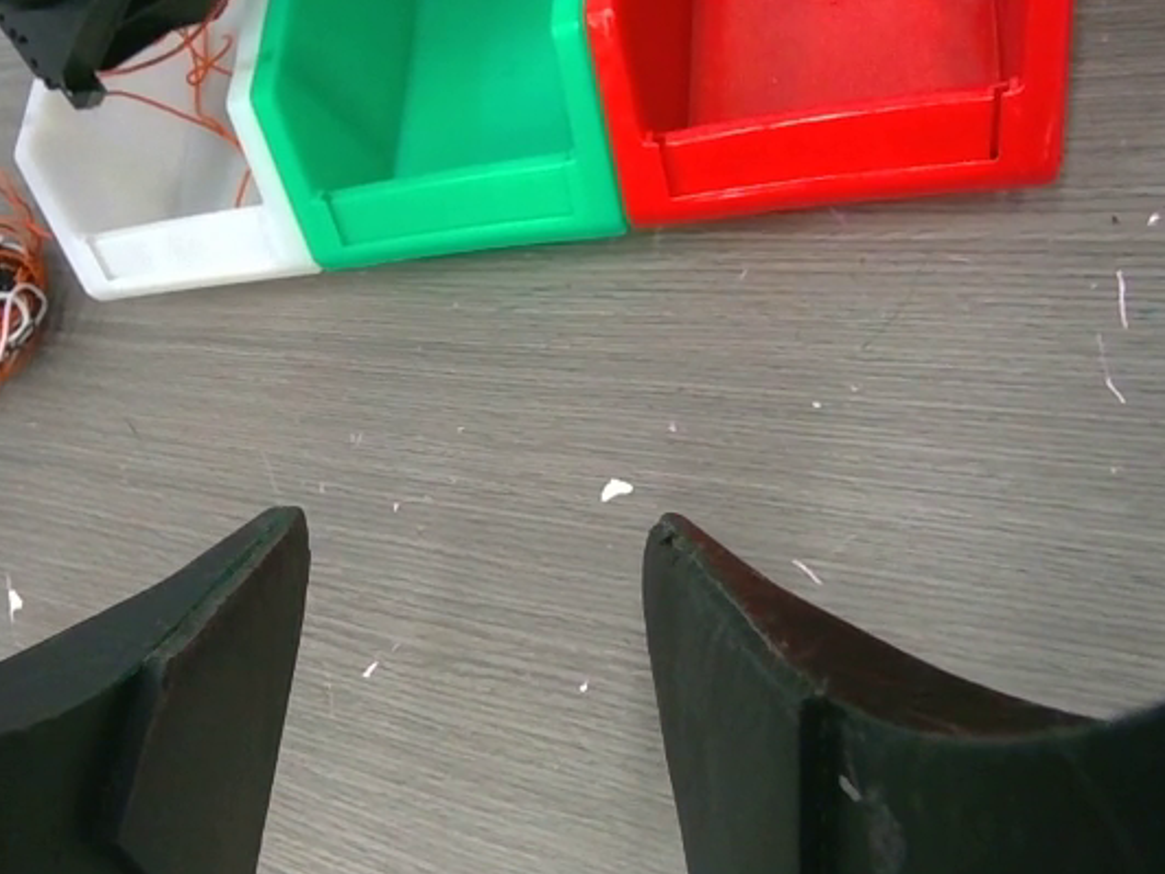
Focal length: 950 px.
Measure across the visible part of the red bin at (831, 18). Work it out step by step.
True size ≈ 12.1 cm
Edge pixels: (592, 53), (1067, 53)
Size in pixels = 1067 - 592 = 475 px
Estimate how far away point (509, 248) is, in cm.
35.4
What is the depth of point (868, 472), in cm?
27.6
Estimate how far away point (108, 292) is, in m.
0.402
